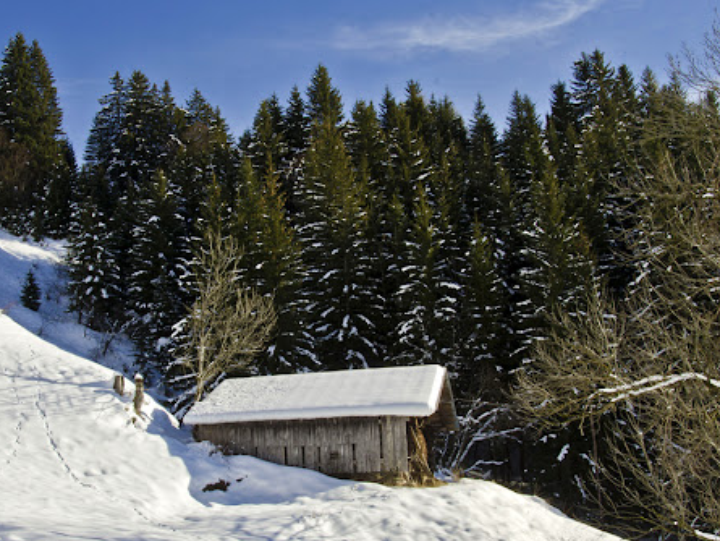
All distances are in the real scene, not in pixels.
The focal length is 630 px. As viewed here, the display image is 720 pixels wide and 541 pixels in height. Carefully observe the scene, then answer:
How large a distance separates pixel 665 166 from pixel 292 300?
20683 mm

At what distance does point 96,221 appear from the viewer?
3711cm

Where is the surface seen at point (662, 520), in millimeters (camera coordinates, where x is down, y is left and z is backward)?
(3861, -4641, -10200)

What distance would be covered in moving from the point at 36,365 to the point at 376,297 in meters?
16.5

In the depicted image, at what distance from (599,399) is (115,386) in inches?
548

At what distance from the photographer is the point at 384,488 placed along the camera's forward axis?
16696mm

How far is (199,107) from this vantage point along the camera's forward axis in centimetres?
6398

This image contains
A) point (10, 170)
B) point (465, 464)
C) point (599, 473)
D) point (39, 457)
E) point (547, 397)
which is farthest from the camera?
point (10, 170)

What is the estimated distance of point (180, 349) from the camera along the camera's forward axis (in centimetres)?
2918

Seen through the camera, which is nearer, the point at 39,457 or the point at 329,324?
the point at 39,457

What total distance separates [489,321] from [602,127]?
19.6m

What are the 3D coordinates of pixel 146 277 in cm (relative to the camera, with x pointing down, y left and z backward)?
(40, 1196, -3455)

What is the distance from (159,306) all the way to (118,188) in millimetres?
24710

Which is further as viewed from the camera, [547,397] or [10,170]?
[10,170]

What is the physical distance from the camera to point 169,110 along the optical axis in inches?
2307

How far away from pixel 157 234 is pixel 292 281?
9.94m

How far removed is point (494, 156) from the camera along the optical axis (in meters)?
46.1

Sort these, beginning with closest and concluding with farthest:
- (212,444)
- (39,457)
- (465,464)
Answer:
(39,457) → (212,444) → (465,464)

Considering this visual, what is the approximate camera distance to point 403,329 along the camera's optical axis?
29.3m

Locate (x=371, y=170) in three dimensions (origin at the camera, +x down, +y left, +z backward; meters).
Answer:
(-6.69, -0.70, -42.99)

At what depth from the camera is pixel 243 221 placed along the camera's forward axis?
3194 cm

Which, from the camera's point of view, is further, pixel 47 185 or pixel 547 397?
pixel 47 185

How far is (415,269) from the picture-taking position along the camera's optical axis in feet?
101
